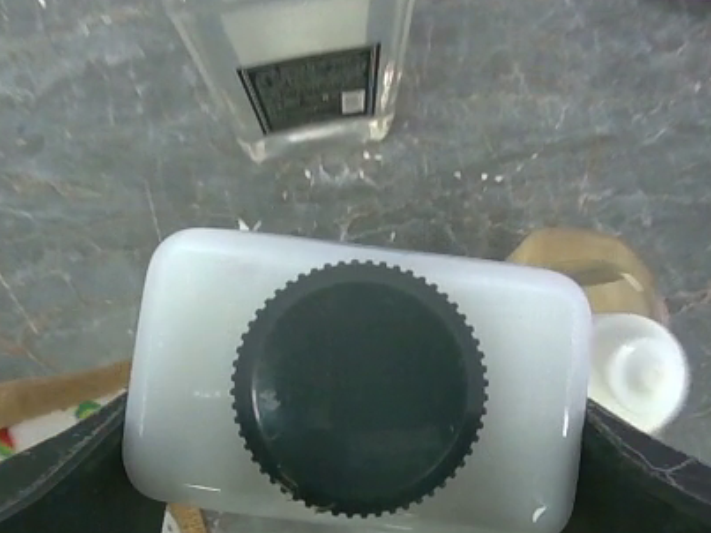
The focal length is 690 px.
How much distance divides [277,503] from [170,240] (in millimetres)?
47

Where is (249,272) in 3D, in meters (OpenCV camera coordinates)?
(-0.018, 0.001, 0.115)

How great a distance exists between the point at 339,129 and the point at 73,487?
25.5cm

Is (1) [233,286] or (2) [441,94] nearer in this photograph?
(1) [233,286]

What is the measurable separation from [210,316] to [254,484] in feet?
0.093

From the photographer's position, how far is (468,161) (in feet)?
1.168

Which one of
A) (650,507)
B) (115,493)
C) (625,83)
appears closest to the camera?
(650,507)

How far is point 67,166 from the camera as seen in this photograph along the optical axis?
35.4cm

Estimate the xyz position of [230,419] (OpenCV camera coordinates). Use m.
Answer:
(-0.021, 0.025, 0.111)

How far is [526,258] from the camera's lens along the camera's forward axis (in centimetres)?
20.9

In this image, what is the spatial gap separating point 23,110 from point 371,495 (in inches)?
13.01

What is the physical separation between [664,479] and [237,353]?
63 mm

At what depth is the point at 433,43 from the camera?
0.364 m

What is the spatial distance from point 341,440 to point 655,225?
0.300 meters

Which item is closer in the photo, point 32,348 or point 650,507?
point 650,507

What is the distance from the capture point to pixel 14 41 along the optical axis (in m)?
0.363

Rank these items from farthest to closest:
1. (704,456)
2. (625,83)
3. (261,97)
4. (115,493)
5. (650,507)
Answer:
(625,83)
(704,456)
(261,97)
(115,493)
(650,507)

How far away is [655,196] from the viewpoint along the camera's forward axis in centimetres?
35.4

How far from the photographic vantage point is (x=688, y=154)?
0.357 metres

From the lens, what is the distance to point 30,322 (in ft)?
1.129

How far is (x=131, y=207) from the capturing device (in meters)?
0.352

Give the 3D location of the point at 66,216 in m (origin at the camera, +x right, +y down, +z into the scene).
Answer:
(-0.146, -0.025, 0.351)
